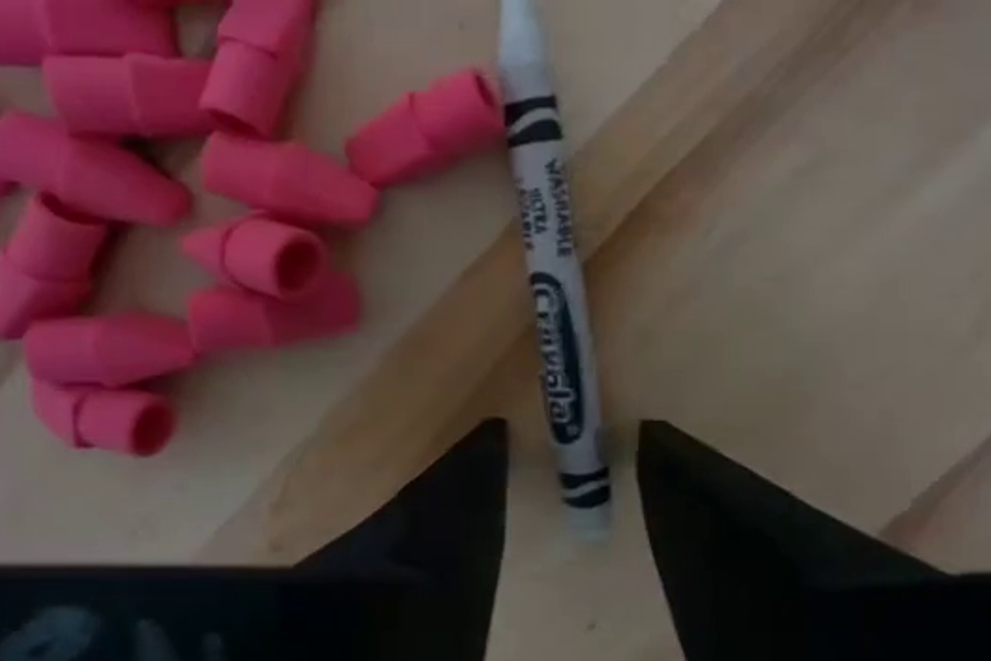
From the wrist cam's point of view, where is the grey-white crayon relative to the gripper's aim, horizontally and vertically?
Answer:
Slide 0.5 cm left and 3.1 cm up.
